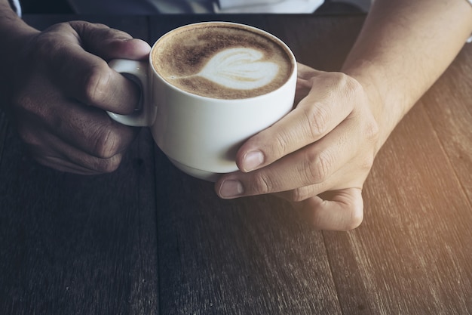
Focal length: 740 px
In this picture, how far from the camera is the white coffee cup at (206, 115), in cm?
43 cm
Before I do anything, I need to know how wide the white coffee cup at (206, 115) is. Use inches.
4 in
